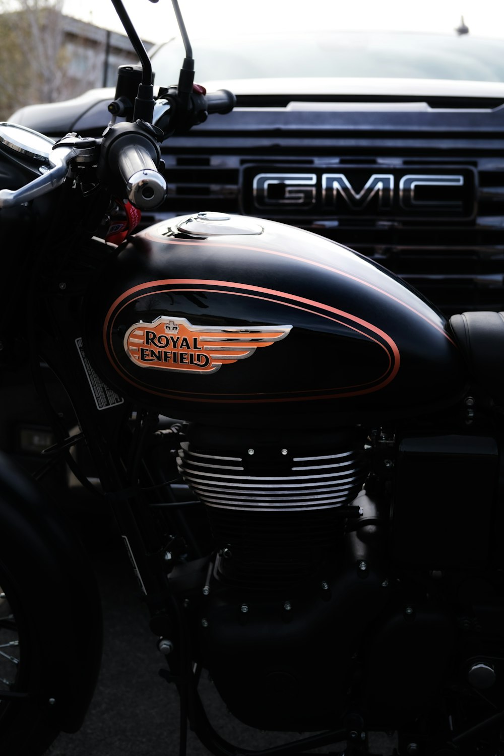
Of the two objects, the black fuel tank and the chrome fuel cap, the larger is the black fuel tank.
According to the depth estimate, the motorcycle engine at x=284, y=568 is 6 feet from the camera.
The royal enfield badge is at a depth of 5 feet.
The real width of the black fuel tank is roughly 1 foot.
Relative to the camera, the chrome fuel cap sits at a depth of 5 feet.
